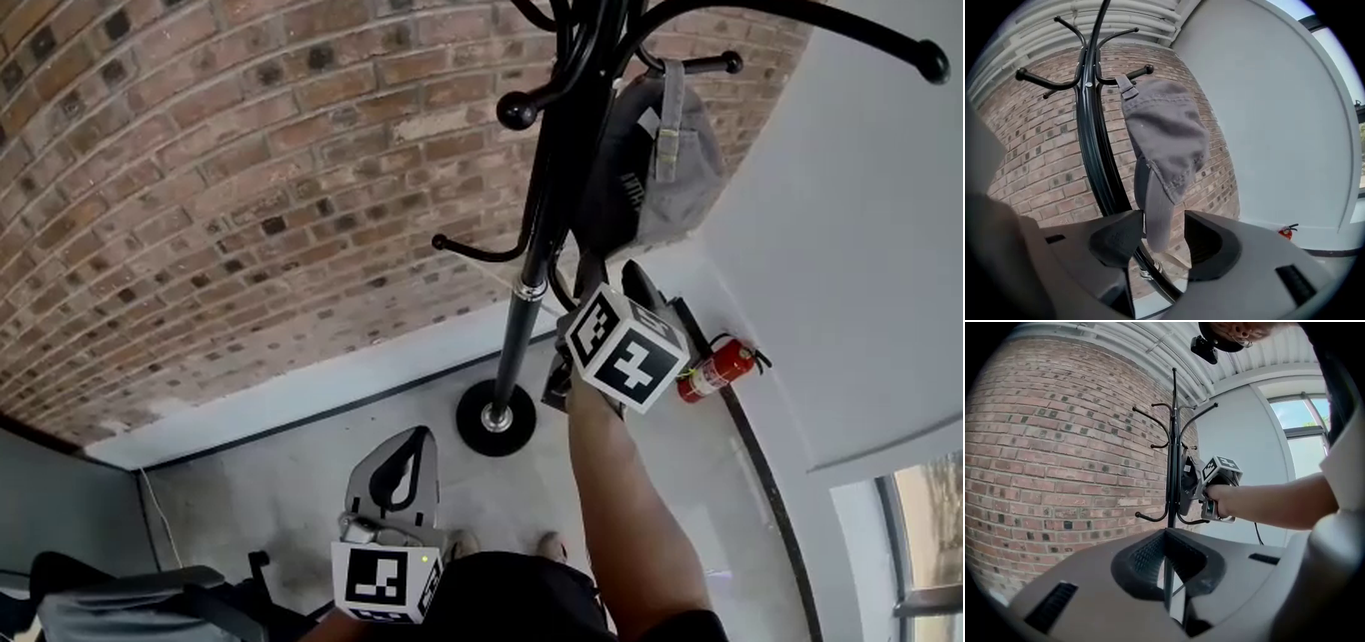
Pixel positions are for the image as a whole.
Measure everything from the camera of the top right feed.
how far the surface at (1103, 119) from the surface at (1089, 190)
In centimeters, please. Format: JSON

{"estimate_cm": 35.6}

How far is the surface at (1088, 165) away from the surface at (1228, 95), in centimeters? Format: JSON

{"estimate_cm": 105.9}

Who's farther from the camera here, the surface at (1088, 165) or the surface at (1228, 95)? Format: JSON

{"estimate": "surface at (1228, 95)"}

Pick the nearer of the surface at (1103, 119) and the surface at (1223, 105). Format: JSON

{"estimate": "surface at (1103, 119)"}

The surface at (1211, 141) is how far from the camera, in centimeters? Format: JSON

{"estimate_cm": 71.5}

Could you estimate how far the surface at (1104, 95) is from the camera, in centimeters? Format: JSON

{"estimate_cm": 41.3}

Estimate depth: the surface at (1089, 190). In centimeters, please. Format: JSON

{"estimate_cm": 34.1}

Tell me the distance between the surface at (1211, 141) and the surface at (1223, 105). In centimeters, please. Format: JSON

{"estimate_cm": 39.6}

